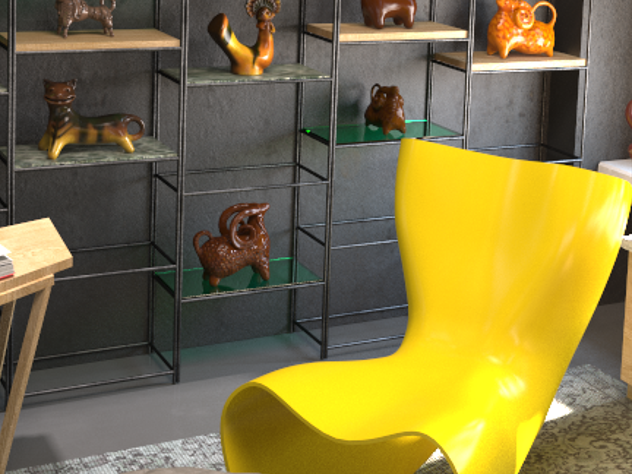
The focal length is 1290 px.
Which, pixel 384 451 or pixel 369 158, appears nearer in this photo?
pixel 384 451

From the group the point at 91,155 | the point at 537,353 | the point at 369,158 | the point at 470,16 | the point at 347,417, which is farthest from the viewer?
the point at 369,158

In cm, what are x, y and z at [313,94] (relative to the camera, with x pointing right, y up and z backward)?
(-1, 48, -441)

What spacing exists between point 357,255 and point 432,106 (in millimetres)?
588

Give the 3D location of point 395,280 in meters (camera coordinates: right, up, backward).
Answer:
(0.29, -0.15, -4.74)

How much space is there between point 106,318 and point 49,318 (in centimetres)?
18

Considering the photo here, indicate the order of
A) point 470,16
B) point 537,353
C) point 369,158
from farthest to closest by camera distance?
point 369,158 > point 470,16 > point 537,353

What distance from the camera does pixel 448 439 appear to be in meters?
2.85

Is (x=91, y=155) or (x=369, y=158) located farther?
(x=369, y=158)

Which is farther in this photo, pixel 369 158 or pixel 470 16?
pixel 369 158

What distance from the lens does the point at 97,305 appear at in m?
4.30

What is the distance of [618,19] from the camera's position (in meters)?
4.62

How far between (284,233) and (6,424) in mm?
1300

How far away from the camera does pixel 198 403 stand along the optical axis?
4062 mm

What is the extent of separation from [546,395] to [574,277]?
32 cm

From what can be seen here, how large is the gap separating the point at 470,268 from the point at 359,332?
127 cm

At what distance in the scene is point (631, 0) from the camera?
4.63 metres

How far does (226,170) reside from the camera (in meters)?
4.34

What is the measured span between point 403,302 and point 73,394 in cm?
125

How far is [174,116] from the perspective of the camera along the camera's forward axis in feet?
13.9

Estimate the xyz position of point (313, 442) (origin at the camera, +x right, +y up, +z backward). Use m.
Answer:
(0.00, -0.51, -3.41)

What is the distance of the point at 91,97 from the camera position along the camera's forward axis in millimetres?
4102

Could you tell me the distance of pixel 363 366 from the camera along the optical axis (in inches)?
130
